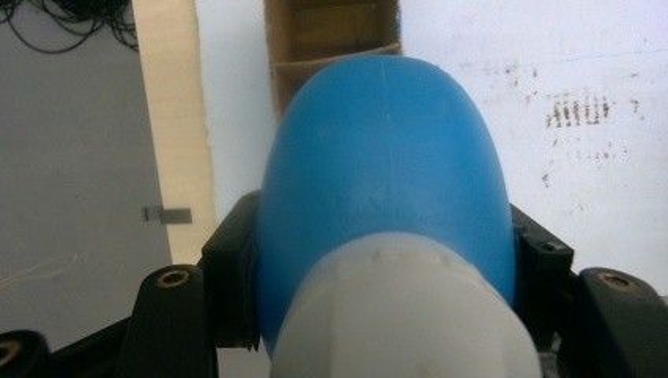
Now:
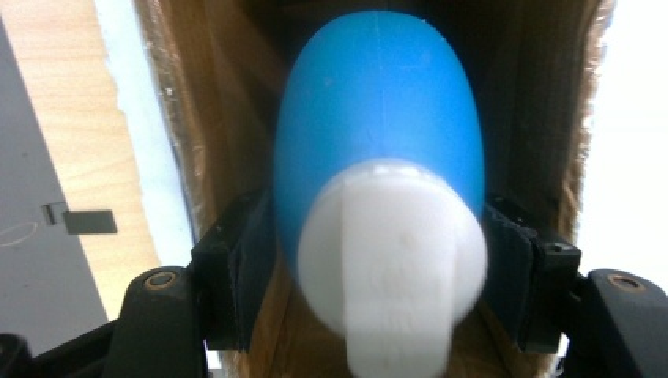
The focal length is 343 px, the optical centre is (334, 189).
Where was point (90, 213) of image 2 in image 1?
[176, 210]
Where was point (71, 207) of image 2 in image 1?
[165, 206]
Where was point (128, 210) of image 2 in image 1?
[201, 208]
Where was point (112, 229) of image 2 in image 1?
[189, 220]
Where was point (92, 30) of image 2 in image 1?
[196, 102]
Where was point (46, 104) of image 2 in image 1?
[162, 143]
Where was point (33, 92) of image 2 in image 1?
[156, 135]
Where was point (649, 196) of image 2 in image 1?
[515, 194]
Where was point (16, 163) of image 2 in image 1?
[68, 203]
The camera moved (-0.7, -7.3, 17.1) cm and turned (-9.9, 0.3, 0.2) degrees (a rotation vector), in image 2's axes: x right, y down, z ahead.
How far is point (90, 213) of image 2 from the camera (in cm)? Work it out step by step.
In image 1: (176, 210)
Lens distortion: small
With the camera's turn undone = (176, 210) rotated by (9.9, -0.3, -0.2) degrees = (173, 151)
Disparity in x = 173 − 90 = 83 px
Pixels from centre = 173 − 334 = -161 px
Depth = (focal length × move right − pixels from centre × move ahead) ÷ disparity = (343 × (-0.7) − (-161) × 17.1) ÷ 83 = (-240.1 − (-2753.1)) ÷ 83 = 2513 ÷ 83 = 30.3 cm
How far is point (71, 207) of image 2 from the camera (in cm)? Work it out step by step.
In image 1: (165, 206)
Lens distortion: small
With the camera's turn undone = (165, 206) rotated by (9.9, -0.3, -0.2) degrees = (162, 147)
Disparity in x = 162 − 71 = 91 px
Pixels from centre = 162 − 334 = -172 px
Depth = (focal length × move right − pixels from centre × move ahead) ÷ disparity = (343 × (-0.7) − (-172) × 17.1) ÷ 91 = (-240.1 − (-2941.2)) ÷ 91 = 2701.1 ÷ 91 = 29.7 cm
